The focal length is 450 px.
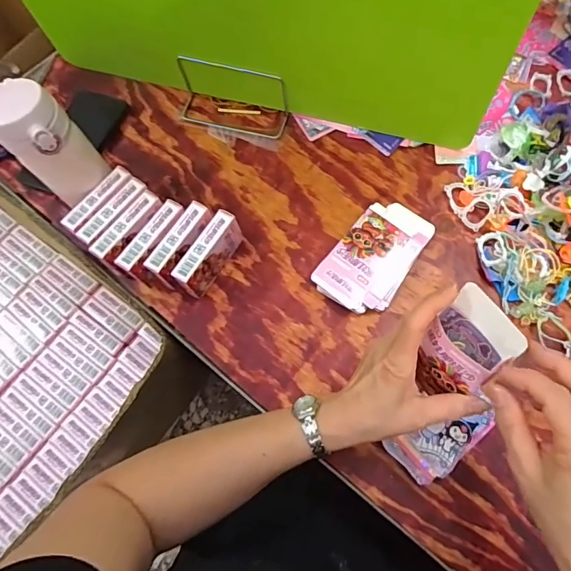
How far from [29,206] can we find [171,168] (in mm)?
187

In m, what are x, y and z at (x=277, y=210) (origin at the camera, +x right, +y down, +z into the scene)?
(-0.009, -0.102, 0.596)

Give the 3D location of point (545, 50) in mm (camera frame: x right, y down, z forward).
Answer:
(410, -370, 638)

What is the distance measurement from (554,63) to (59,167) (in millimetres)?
704

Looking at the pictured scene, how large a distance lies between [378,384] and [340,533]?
0.24 meters

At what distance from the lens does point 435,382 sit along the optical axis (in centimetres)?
38.9

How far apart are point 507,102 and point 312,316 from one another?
1.397ft

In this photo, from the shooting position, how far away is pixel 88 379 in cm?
67.7

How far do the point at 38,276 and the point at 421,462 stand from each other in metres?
0.62

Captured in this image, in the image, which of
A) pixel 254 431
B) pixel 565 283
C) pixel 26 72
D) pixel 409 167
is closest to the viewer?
pixel 254 431

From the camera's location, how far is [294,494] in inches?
20.02

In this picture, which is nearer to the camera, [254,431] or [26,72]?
[254,431]

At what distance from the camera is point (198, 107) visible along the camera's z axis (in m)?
0.65

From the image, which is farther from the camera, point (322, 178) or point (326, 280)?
point (322, 178)

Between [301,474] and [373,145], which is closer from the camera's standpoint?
[301,474]

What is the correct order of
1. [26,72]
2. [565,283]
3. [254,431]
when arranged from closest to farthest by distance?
[254,431], [565,283], [26,72]

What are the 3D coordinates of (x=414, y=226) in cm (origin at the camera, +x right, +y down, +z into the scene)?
(16.4, -7.5, 54.8)

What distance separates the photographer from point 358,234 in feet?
1.80

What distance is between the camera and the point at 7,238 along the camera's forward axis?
76.5 cm

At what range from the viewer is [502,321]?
336mm

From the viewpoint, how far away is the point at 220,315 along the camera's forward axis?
56.2cm

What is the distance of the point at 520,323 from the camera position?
515mm

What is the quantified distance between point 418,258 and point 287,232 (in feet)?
0.56
